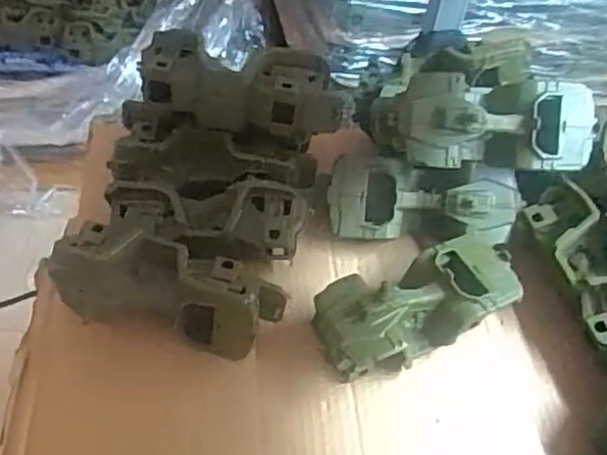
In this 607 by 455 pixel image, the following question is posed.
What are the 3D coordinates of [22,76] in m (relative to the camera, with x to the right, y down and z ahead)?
(-0.584, -0.316, 1.375)

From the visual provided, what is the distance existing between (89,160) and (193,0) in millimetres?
436

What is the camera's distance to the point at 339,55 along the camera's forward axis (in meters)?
1.210

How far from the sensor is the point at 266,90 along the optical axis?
595 mm

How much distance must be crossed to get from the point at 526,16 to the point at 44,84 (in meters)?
0.951

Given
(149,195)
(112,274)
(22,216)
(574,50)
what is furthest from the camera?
(22,216)

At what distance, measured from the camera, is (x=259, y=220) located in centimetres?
55.9

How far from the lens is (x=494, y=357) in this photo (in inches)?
22.37

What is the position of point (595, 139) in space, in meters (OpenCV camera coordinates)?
(0.256, -0.077, 0.584)

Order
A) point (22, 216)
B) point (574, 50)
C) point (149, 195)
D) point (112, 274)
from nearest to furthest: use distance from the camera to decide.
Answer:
point (112, 274)
point (149, 195)
point (574, 50)
point (22, 216)

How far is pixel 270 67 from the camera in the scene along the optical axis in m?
0.609

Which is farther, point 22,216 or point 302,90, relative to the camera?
point 22,216

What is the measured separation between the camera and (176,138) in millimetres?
612

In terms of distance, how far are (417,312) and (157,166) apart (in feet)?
0.882

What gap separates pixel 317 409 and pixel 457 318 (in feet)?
0.442

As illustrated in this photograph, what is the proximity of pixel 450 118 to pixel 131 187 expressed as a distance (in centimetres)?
27.6

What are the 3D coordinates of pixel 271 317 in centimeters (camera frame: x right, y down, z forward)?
(-2.7, 7.6, 55.6)

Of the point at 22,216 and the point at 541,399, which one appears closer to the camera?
the point at 541,399

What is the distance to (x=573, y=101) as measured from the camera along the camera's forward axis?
0.567 meters

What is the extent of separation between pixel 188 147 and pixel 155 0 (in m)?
0.947

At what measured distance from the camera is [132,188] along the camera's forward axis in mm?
571

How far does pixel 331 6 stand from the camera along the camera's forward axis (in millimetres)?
1164

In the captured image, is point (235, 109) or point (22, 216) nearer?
point (235, 109)
